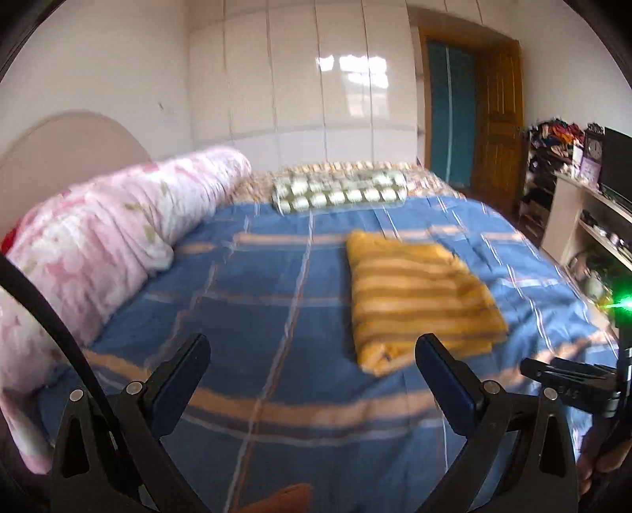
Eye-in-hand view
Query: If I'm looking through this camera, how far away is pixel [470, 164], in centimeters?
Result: About 273 cm.
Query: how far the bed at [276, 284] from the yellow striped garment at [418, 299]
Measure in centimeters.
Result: About 25 cm.
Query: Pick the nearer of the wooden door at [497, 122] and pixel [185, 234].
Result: Pixel [185, 234].
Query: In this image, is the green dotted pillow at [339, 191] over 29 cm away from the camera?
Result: Yes.
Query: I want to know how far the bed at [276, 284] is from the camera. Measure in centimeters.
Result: About 44 cm.
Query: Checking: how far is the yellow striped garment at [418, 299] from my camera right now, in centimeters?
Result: About 30 cm.
